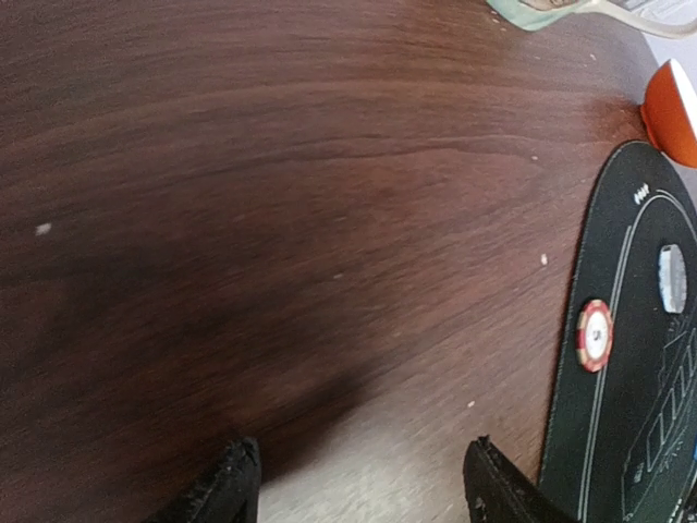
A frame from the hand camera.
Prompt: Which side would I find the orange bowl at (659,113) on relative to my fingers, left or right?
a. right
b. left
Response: a

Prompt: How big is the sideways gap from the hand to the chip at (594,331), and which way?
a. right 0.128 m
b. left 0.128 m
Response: a

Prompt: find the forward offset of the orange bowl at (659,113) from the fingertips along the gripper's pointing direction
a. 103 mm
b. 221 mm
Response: b

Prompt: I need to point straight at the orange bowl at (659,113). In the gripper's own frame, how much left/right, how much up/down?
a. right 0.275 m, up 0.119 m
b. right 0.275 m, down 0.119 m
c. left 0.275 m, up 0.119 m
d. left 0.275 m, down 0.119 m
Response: a

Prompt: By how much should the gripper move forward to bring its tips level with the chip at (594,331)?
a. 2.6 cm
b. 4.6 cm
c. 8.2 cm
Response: c

